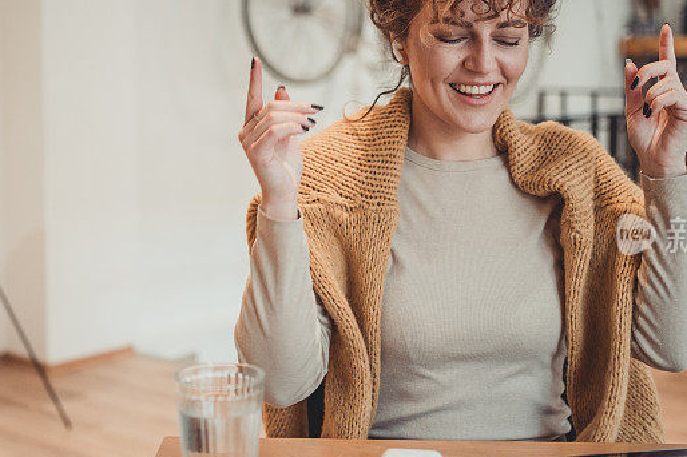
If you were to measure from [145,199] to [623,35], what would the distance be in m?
4.16

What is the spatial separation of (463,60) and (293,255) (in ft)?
1.19

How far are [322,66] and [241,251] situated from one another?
37.6 inches

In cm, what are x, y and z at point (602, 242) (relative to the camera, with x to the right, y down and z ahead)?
(35, 2, 134)

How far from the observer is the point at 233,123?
434 centimetres

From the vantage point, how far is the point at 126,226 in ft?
12.5

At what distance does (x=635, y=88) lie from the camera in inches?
46.5

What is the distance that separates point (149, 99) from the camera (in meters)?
3.98

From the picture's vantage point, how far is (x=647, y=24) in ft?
22.6

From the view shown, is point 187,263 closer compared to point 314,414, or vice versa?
point 314,414

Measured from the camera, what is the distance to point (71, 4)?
353cm

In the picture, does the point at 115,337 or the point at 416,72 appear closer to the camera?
the point at 416,72

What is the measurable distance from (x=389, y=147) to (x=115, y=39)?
2546 mm

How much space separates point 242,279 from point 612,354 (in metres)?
3.40

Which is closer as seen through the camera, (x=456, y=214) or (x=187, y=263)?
(x=456, y=214)

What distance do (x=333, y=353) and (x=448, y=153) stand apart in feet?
1.08

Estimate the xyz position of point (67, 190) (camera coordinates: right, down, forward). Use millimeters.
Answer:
(-987, -136, 3594)

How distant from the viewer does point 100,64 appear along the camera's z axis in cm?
364

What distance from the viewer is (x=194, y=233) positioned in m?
4.27

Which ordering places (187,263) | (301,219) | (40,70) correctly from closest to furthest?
(301,219)
(40,70)
(187,263)

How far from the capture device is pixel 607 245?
4.38 feet

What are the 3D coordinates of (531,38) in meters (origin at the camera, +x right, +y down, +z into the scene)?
(0.26, -0.27, 1.38)

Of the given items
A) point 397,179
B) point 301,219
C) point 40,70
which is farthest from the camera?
point 40,70
